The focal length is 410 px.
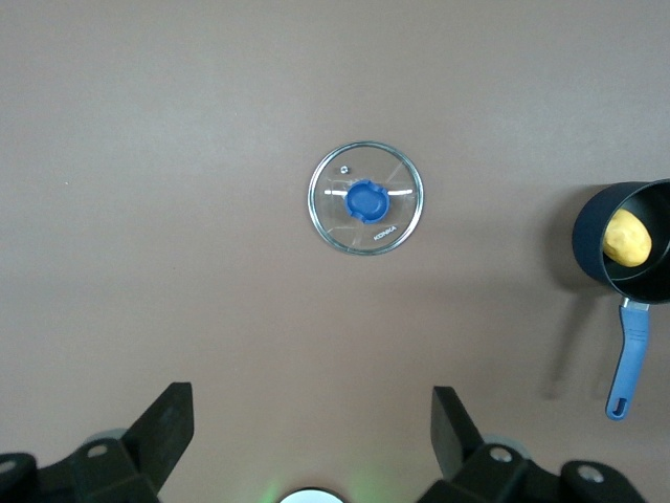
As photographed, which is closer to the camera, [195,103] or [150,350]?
[195,103]

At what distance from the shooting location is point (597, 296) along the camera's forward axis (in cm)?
64.0

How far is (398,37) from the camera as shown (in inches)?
22.61

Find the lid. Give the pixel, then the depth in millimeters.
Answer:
[365, 197], 565 millimeters

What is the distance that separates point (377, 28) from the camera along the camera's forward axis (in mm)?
573

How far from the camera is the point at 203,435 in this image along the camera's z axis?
2.315 ft

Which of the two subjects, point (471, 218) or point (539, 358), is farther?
point (539, 358)

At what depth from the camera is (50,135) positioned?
61.0cm

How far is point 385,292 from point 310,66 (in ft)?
1.174

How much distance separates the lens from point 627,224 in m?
0.568

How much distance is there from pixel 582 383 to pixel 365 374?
36.1 centimetres

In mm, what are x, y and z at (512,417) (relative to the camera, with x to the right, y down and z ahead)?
(296, 274, 684)

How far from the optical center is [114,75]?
0.592 metres

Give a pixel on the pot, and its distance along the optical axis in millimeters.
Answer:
(592, 236), 566 millimeters

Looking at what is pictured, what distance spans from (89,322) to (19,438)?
265 millimetres

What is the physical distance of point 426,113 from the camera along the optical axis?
59.4 centimetres

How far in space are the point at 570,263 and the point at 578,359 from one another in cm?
16.5

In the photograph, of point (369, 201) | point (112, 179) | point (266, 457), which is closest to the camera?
point (369, 201)

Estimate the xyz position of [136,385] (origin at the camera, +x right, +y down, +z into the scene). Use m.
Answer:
(-0.345, 0.221, 0.689)
